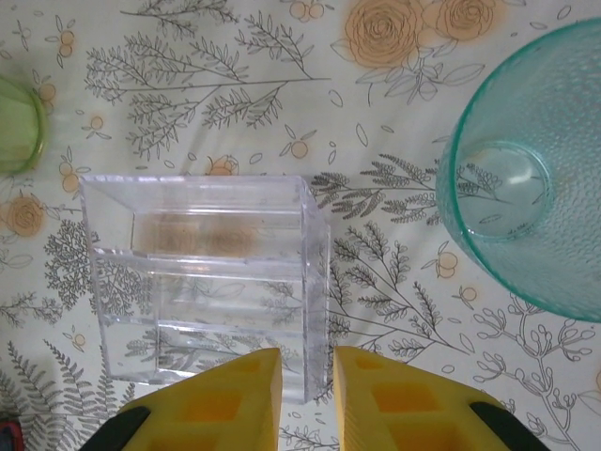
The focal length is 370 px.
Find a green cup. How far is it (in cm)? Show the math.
Location: (23, 126)
Edge pixels: (23, 86), (23, 170)
Size in pixels = 170 - 86 = 84 px
Actual size: about 5.2 cm
Depth = focal length * actual size / size in pixels = 370 * 5.2 / 84 = 22.9 cm
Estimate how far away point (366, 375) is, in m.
0.074
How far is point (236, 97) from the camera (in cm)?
21.1
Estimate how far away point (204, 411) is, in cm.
7.2
